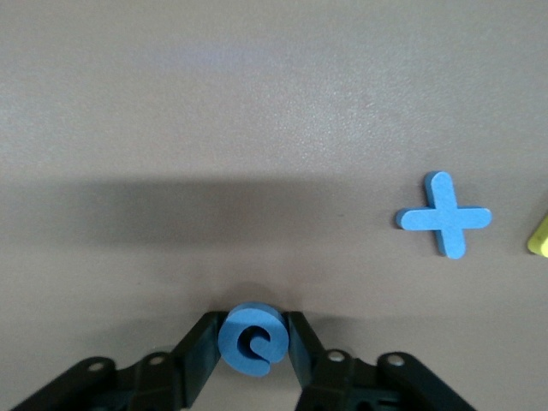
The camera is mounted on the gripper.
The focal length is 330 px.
> Which of the blue plus or the round blue letter would a right-to-left scan of the image pass over second?
the round blue letter
> The blue plus would vanish from the frame earliest under a pan in which direction, right or left?
left
> Taking the top-left corner as the origin, which would have the minimum y pixel coordinate, the blue plus or the round blue letter?
the blue plus
